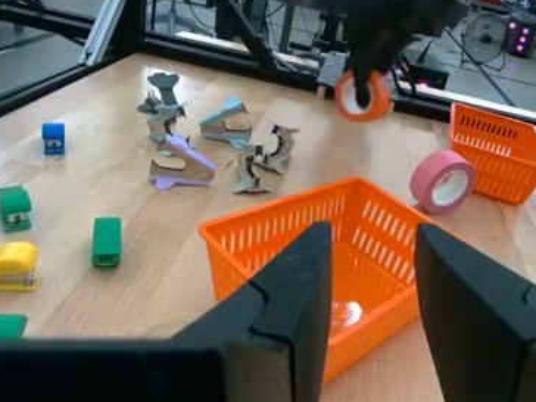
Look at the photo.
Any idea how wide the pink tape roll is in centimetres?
6.0 cm.
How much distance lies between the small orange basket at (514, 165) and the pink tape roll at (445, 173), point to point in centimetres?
11.0 cm.
